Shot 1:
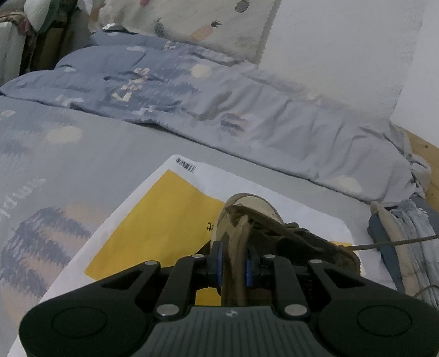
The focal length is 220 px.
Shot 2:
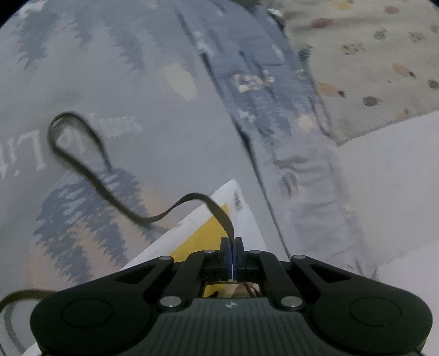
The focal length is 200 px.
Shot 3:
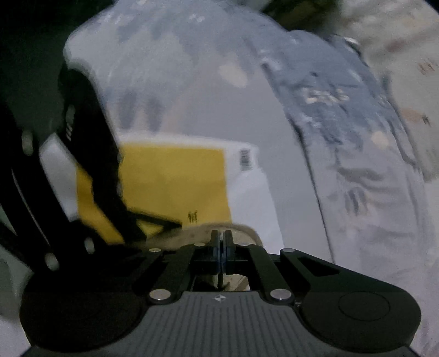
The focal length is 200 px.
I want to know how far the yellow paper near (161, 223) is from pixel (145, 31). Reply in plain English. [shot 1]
About 125.0 cm, straight-line.

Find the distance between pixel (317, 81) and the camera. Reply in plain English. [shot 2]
About 97.7 cm.

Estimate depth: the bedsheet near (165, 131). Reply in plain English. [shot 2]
That's 24.1 cm.

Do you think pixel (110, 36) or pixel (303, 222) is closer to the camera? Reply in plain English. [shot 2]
Pixel (110, 36) is closest.

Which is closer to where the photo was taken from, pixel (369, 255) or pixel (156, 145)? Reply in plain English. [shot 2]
The closer one is pixel (156, 145).

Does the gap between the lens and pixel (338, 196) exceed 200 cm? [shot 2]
No

